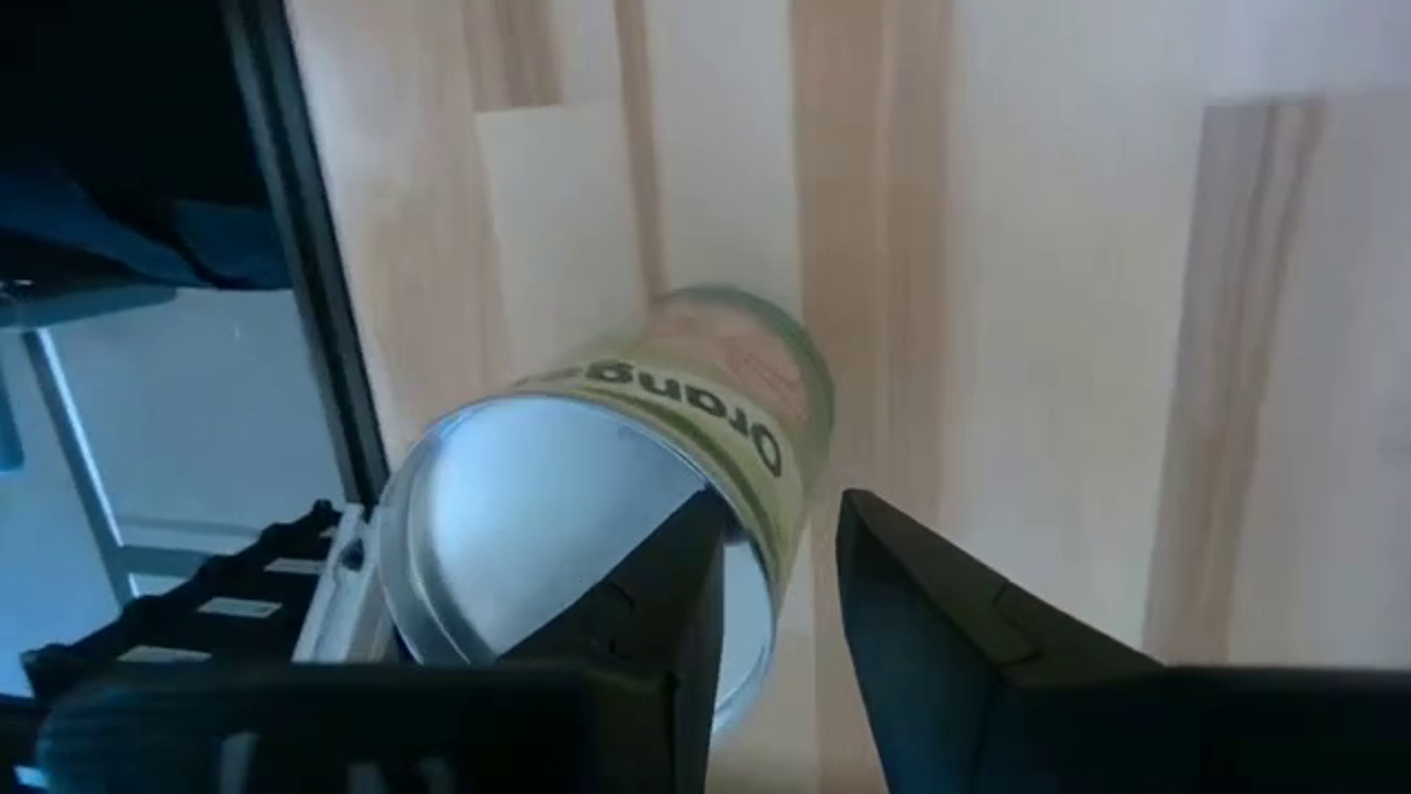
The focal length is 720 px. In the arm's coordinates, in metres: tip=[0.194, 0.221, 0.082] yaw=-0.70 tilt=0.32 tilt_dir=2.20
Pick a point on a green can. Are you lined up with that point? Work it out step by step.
Green can: pixel (684, 406)
Spot straight below the gripper: (785, 524)
Gap right in the image ≈ -0.014 m
Gap up in the image ≈ 0.018 m
Image right, in the arm's axes = (cos(yaw), sin(yaw)) = (cos(-0.70), sin(-0.70)) = (0.765, -0.644)
Image up, in the arm's axes = (-sin(yaw), cos(yaw)) = (0.644, 0.765)
Move = gap right × image right + gap up × image up = -0.014 × (0.765, -0.644) + 0.018 × (0.644, 0.765) = (0.001, 0.023) m
Goal = tip + move = (0.194, 0.221) + (0.001, 0.023) = (0.195, 0.244) m
Distance to move = √(0.001² + 0.023²) = 0.023 m
Lined up (within 0.02 m)? 0.023 ≥ 0.02, so no
